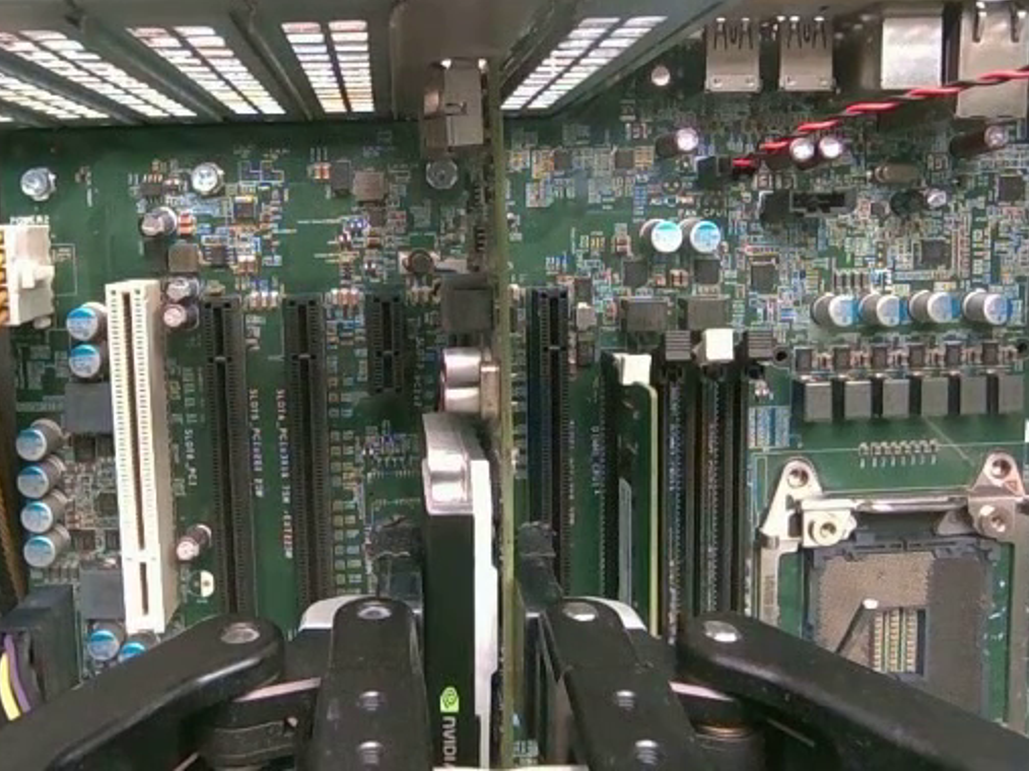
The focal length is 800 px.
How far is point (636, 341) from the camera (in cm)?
20.8
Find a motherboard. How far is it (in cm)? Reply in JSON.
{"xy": [303, 232], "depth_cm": 20.2}
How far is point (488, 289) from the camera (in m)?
0.142
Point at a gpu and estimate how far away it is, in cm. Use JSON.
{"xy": [457, 528], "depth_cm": 13.2}
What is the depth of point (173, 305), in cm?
19.3
